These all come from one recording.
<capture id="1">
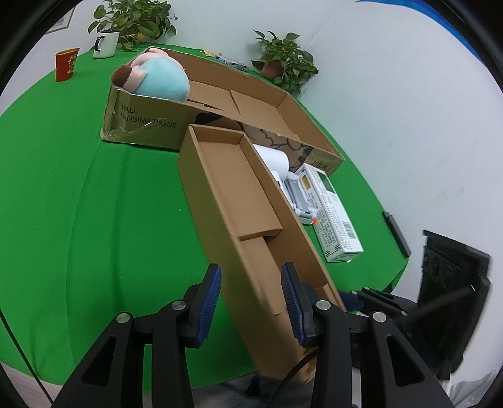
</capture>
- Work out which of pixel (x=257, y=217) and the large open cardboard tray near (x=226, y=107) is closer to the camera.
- Pixel (x=257, y=217)
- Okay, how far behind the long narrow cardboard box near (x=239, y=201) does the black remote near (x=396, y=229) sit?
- 13.7 inches
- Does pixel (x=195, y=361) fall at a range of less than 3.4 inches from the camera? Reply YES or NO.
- NO
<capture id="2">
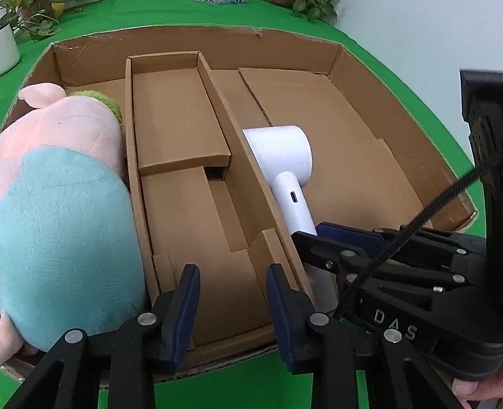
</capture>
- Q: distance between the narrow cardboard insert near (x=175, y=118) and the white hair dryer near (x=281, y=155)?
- 3.7 inches
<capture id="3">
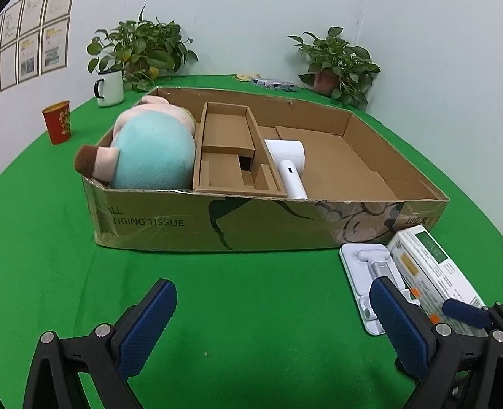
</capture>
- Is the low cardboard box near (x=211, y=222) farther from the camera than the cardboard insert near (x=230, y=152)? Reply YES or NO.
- NO
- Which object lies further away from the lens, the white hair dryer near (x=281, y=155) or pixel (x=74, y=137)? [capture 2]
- The white hair dryer near (x=281, y=155)
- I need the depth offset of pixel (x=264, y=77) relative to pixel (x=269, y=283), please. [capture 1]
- 33.6 inches
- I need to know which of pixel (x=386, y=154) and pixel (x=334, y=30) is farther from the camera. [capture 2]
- Pixel (x=334, y=30)
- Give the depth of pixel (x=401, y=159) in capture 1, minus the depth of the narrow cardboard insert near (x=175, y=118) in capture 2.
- 15.5 inches
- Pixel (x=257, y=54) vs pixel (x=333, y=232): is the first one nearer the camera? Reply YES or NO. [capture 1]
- NO
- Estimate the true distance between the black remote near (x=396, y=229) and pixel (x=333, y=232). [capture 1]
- 19.4 inches
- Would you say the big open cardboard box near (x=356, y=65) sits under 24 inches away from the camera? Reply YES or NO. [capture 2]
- YES
